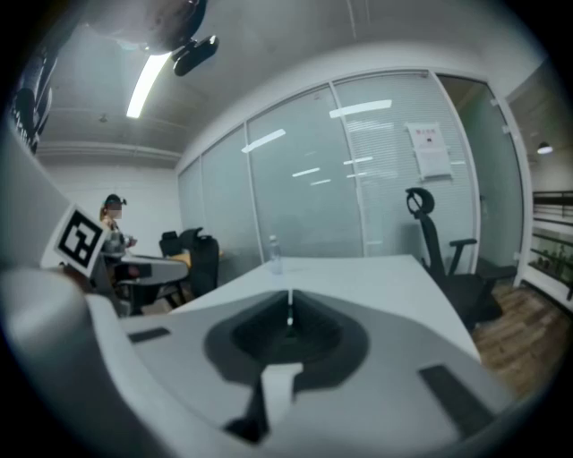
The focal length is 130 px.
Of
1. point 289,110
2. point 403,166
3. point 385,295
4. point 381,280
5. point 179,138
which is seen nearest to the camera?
point 385,295

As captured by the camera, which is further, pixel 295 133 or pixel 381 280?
pixel 295 133

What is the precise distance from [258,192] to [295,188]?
456 mm

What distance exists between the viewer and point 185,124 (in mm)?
2073

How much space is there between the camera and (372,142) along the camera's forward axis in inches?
35.73

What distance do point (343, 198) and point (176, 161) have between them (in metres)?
3.70

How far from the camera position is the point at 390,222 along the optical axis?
93.3 centimetres

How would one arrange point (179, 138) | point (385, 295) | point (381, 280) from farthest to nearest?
1. point (179, 138)
2. point (381, 280)
3. point (385, 295)

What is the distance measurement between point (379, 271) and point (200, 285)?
3.801 feet

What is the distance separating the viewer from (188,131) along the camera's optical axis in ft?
7.11

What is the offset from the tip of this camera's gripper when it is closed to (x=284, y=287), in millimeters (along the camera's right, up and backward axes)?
(-21, -245, -507)

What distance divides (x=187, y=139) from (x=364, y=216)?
3543 mm

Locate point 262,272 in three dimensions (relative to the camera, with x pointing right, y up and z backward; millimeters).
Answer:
(-177, -302, -836)

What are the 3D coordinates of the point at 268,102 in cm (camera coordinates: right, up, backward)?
(-26.8, 150.6, -128.4)

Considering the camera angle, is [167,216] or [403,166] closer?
[403,166]

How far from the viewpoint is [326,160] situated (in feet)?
3.62

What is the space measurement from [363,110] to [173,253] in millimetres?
3790

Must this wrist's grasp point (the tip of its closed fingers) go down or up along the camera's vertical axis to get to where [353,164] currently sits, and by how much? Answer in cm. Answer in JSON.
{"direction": "up", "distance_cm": 57.0}

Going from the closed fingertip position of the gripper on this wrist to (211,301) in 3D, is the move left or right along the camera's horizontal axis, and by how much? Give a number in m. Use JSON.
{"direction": "left", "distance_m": 0.356}

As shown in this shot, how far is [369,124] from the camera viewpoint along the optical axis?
0.89m

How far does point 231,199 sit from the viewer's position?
5.543 feet

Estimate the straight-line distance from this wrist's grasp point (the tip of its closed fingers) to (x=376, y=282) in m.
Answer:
0.59

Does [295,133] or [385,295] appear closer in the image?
[385,295]

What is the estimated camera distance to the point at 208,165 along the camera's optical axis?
1.88 meters

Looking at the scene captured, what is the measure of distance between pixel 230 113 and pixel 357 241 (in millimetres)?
2392

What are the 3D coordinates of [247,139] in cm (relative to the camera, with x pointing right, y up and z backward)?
(-52.8, 107.9, -145.8)

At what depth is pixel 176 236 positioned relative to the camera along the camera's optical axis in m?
2.42
